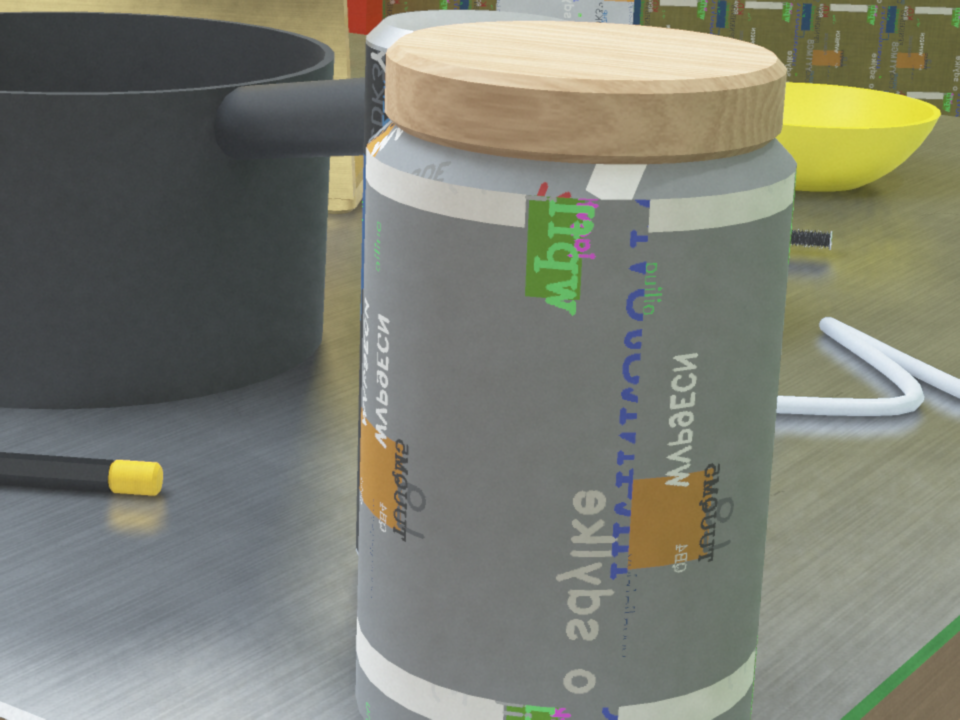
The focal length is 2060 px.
Question: Find the depth of the jar at (569, 372). Answer in meters.
Answer: 0.368

Question: Which of the point at (873, 442) and the point at (249, 69) is at the front, depth-wise?
Answer: point at (873, 442)

Question: Compute the depth of the point at (563, 453) in camera coordinates. Answer in meters.
Answer: 0.372

Question: Let me know the depth of the point at (121, 81). Answer in meters.
Answer: 0.749

Question: Which object lies further away from the lens, the point at (340, 471) or the point at (669, 116)?
Answer: point at (340, 471)

